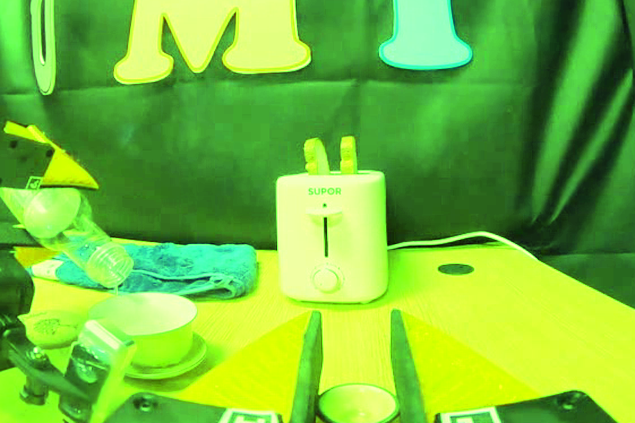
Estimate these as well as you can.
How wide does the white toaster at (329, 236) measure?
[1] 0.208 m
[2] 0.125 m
2
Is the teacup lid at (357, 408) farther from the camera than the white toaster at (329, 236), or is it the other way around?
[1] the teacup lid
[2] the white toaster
2
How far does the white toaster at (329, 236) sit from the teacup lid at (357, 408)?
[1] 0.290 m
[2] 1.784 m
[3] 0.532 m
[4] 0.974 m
1
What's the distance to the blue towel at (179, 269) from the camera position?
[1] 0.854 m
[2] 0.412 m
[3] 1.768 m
2
